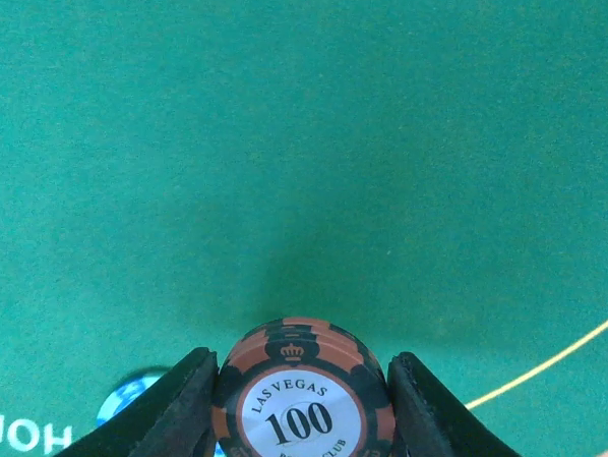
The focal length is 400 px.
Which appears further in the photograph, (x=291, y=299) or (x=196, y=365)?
(x=291, y=299)

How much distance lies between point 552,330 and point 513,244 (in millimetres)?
29

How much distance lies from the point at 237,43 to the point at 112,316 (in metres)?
0.083

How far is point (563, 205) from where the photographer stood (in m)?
0.106

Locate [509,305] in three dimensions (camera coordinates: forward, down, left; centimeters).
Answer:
(11.2, 2.2, -5.8)

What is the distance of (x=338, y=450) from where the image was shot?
8.4cm

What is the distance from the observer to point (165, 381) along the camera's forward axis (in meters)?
0.072

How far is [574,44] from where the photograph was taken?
9.9 cm

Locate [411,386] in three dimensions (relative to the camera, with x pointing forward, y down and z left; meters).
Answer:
(0.075, 0.030, -0.020)

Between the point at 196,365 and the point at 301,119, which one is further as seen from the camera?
the point at 301,119

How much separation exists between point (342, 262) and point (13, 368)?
0.104 meters

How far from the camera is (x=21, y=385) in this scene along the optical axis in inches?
4.71

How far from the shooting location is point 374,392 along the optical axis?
81 millimetres

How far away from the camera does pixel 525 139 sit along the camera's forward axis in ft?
0.339

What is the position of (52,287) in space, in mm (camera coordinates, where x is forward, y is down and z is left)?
(113, 17, 73)

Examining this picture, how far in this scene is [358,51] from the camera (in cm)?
10.0

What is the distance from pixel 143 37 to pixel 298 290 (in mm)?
77

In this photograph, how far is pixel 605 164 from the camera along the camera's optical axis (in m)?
0.104

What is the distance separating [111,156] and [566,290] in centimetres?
13.1

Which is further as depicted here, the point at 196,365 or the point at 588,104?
the point at 588,104
